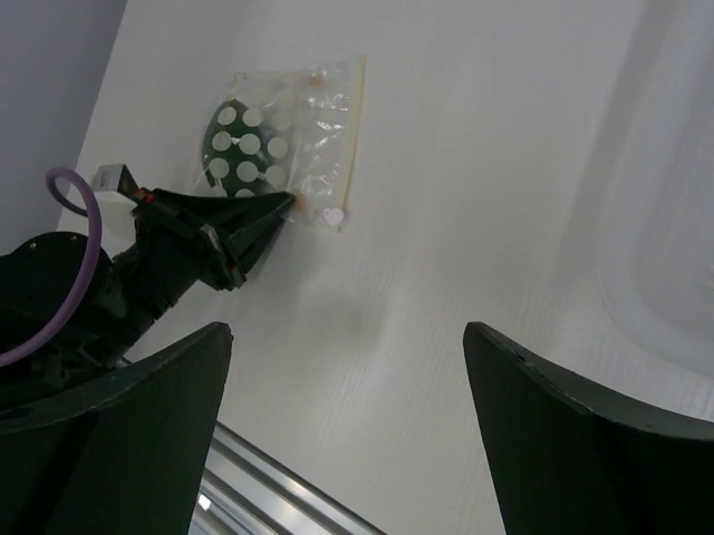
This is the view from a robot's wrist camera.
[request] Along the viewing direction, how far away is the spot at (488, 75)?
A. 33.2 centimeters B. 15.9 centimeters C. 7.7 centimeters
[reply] A. 33.2 centimeters
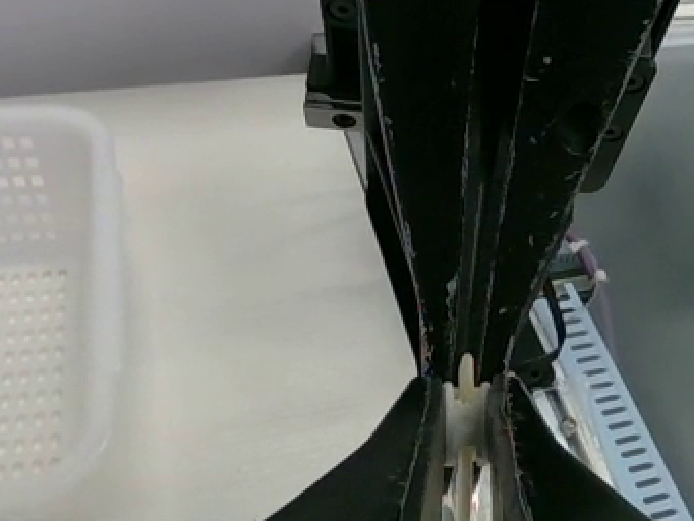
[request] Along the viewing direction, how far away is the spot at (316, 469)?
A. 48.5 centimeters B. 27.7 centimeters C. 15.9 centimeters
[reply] A. 48.5 centimeters
